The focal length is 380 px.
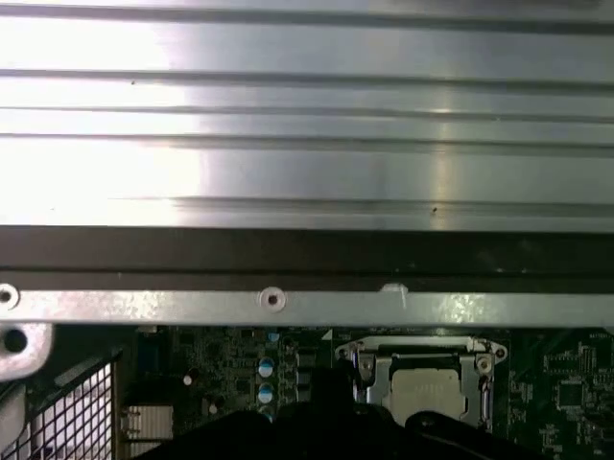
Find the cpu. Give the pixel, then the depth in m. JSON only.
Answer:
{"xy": [429, 393], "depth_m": 0.218}

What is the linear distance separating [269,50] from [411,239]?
204 millimetres

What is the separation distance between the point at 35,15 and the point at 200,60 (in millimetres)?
104

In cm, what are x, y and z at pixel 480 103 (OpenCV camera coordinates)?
(11.2, -8.4, 24.2)

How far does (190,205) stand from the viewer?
24.1cm

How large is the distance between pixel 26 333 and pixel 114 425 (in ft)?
0.462

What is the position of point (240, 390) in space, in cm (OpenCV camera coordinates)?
(-3.8, 9.1, 22.3)

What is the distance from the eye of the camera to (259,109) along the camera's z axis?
9.33 inches

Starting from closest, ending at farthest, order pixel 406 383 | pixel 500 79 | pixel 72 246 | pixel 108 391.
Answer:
pixel 72 246
pixel 108 391
pixel 406 383
pixel 500 79

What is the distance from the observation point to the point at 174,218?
0.240m

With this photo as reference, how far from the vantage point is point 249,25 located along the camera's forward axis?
0.233 metres

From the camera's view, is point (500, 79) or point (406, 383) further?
point (500, 79)

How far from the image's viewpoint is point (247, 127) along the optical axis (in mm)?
238

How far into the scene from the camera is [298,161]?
9.56 inches

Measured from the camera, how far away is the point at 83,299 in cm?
7.1

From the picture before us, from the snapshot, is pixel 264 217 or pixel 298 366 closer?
pixel 298 366

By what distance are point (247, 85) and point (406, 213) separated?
12.8cm

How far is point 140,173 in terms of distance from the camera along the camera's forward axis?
234 millimetres
